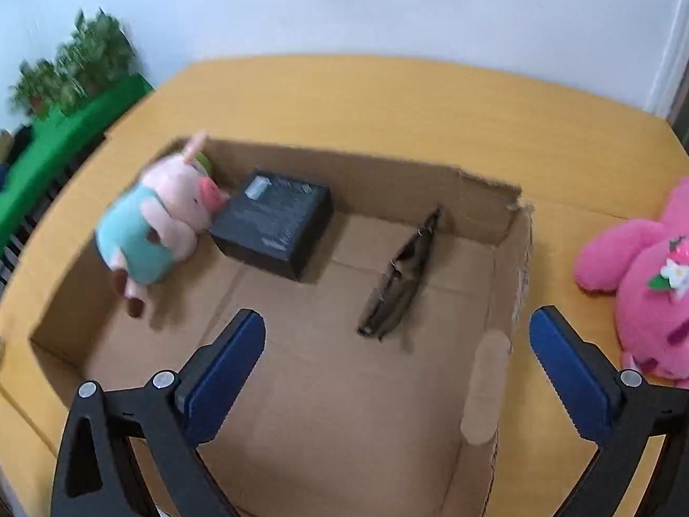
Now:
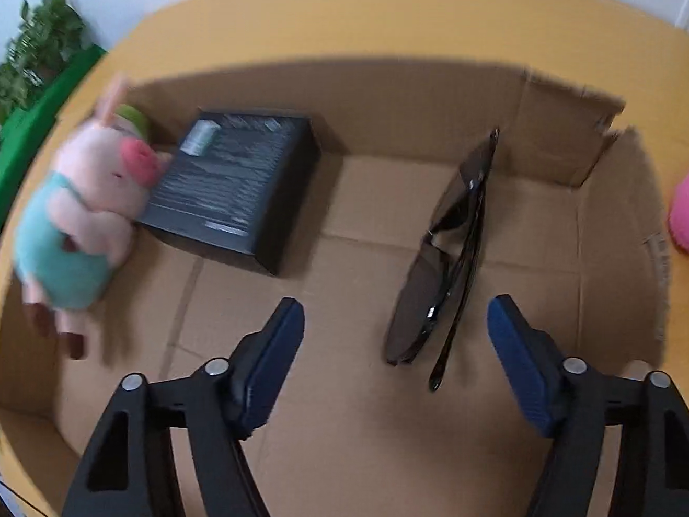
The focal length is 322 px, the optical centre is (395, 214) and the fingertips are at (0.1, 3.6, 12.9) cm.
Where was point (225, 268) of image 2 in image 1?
[262, 273]
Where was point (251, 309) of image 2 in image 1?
[278, 297]
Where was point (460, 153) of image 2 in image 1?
[420, 219]
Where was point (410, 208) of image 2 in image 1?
[386, 250]
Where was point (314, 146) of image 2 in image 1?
[331, 206]
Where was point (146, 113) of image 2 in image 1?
[211, 160]
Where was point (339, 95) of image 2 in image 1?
[348, 179]
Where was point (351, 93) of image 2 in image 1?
[355, 179]
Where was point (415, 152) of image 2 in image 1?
[393, 216]
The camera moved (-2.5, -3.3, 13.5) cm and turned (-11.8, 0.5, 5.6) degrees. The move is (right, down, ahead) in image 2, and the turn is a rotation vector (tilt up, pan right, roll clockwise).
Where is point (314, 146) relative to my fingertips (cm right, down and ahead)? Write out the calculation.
Same point in image 1: (331, 206)
Lens distortion: small
Without the rotation = (331, 206) rotated by (11.8, -0.5, -5.6) degrees = (323, 145)
Disparity in x = 323 − 314 = 9 px, too small to triangulate
Estimated depth ≈ 16.3 cm
Right of the camera ≈ -4.2 cm
Down from the camera ≈ -3.6 cm
Offset = (right, down, depth) − fingertips = (-4.2, -3.6, 16.3) − (0.1, 3.6, 12.9) = (-4.3, -7.2, 3.4) cm
Would closing now pinch that exact spot? no
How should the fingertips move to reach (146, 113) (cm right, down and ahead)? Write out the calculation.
Same point in image 1: (211, 160)
Lens distortion: too large to triangulate
Estimated depth ≈ 16.9 cm
Right of the camera ≈ -17.7 cm
Down from the camera ≈ -7.2 cm
Offset = (right, down, depth) − fingertips = (-17.7, -7.2, 16.9) − (0.1, 3.6, 12.9) = (-17.8, -10.8, 4.0) cm
Would closing now pinch that exact spot? no
